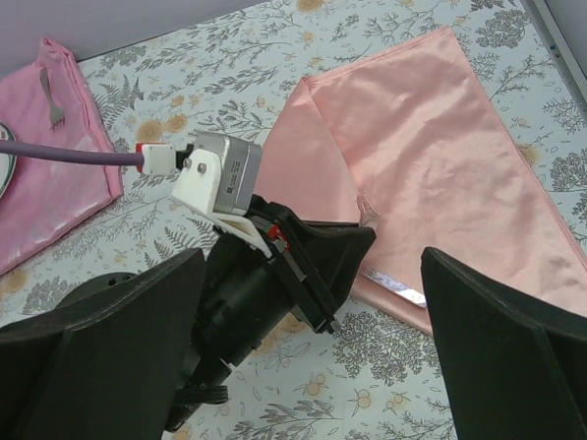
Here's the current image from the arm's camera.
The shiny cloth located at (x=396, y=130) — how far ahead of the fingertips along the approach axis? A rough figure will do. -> 27 cm
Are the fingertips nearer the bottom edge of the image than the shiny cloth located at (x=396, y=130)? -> yes
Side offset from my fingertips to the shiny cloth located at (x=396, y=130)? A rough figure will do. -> right by 9 cm
